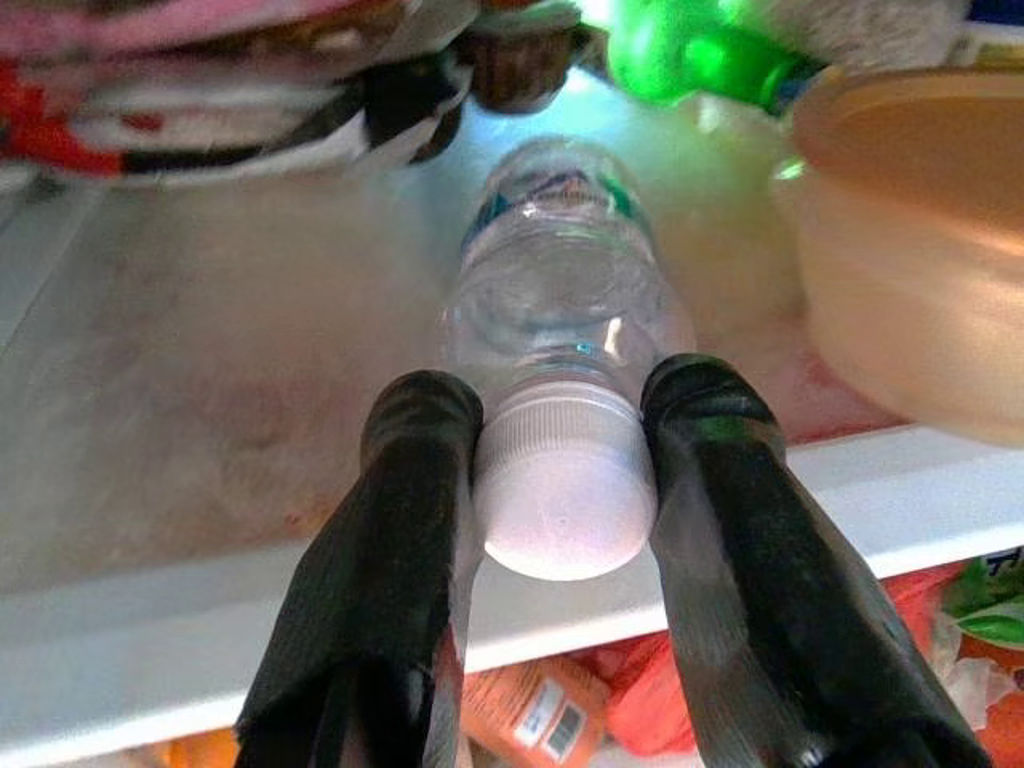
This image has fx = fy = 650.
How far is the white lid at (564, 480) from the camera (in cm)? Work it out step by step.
Real size: about 2.9 cm
Endpoints: (564, 381), (564, 580)
Size in pixels = 580 - 381 = 199 px
Distance = focal length * real size / size in pixels = 650 * 2.9 / 199 = 9.5 cm
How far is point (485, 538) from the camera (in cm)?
9.2
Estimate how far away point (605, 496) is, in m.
0.089
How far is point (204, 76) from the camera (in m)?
0.254
